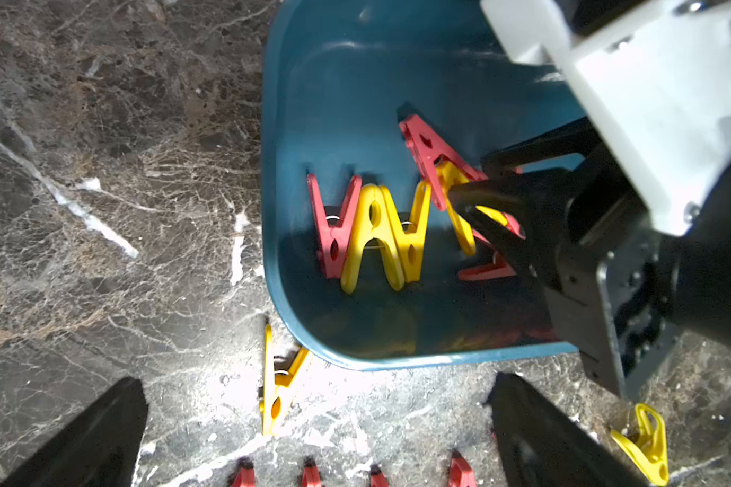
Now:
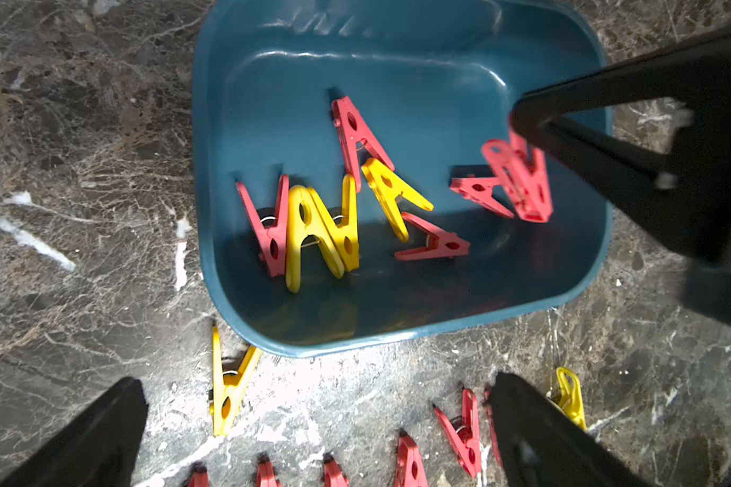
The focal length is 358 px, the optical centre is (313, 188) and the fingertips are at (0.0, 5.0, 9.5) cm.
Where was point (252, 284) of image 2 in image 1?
[308, 284]
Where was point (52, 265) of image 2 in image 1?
[117, 251]
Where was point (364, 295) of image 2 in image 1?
[424, 309]
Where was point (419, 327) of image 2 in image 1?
[482, 350]
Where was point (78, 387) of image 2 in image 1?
[136, 371]
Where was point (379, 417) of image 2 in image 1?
[432, 434]
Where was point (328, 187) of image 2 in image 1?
[400, 190]
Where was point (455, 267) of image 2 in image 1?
[525, 287]
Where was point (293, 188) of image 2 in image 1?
[366, 187]
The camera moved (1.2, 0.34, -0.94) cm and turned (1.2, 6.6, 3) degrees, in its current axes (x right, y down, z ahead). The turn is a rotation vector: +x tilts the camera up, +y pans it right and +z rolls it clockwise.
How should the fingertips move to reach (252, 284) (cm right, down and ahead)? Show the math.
Same point in image 1: (308, 284)
Lens distortion: small
Without the rotation = (308, 284) rotated by (-1.2, -6.6, -3) degrees = (272, 294)
Parallax in x = 272 − 252 = 20 px
Pixels from centre = 272 − 313 = -41 px
Depth = (focal length × move right − pixels from centre × move ahead) / parallax = (358 × 1.2 − (-41) × (-0.94)) / 20 = (429.6 − 38.54) / 20 = 391.06 / 20 = 19.6 cm
Right of the camera ≈ -3.3 cm
Down from the camera ≈ 4.9 cm
Offset = (right, down, depth) − fingertips = (-3.3, 4.9, 19.6) − (0.0, 5.0, 9.5) = (-3.3, -0.1, 10.1) cm
Between the fingers? no
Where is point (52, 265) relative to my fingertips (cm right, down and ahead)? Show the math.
Same point in image 1: (117, 251)
Lens distortion: small
Without the rotation = (117, 251) rotated by (-1.2, -6.6, -3) degrees = (63, 276)
Parallax in x = 63 − 52 = 11 px
Pixels from centre = 63 − 313 = -250 px
Depth = (focal length × move right − pixels from centre × move ahead) / parallax = (358 × 1.2 − (-250) × (-0.94)) / 11 = (429.6 − 235) / 11 = 194.6 / 11 = 17.7 cm
Right of the camera ≈ -12.9 cm
Down from the camera ≈ 3.6 cm
Offset = (right, down, depth) − fingertips = (-12.9, 3.6, 17.7) − (0.0, 5.0, 9.5) = (-12.9, -1.4, 8.2) cm
Between the fingers? no
